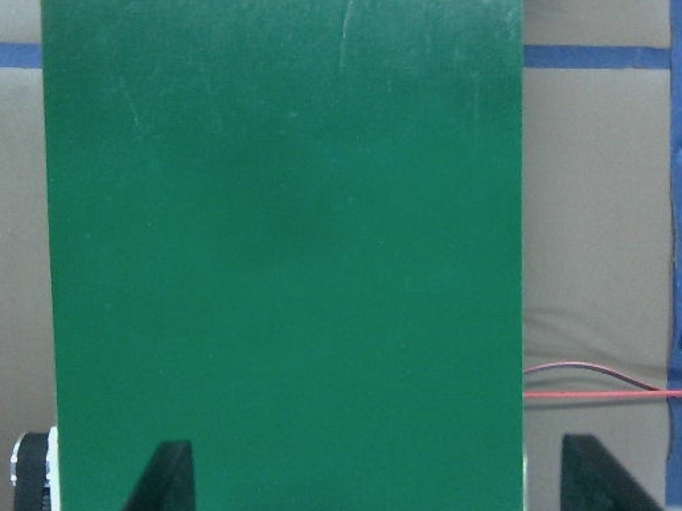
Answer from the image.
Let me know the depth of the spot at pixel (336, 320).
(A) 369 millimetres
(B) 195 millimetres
(B) 195 millimetres
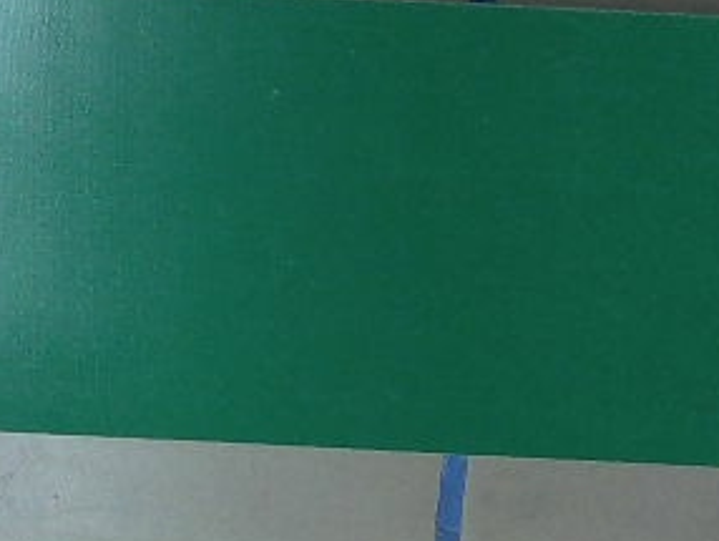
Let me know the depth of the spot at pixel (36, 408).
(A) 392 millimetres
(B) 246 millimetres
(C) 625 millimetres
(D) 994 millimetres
(A) 392 millimetres
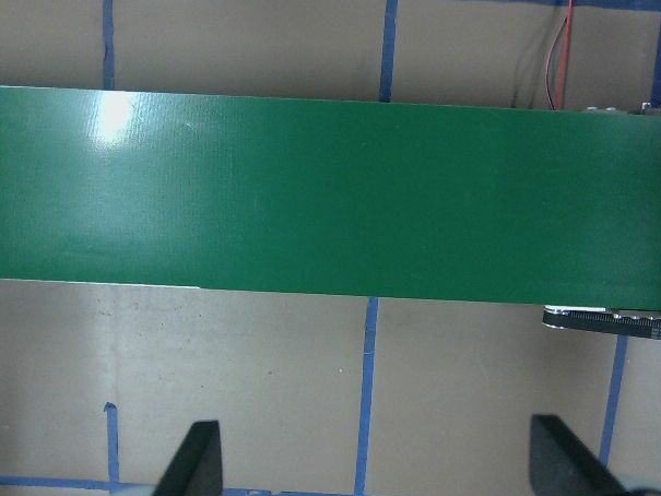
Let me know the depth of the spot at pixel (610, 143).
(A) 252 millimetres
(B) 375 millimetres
(B) 375 millimetres
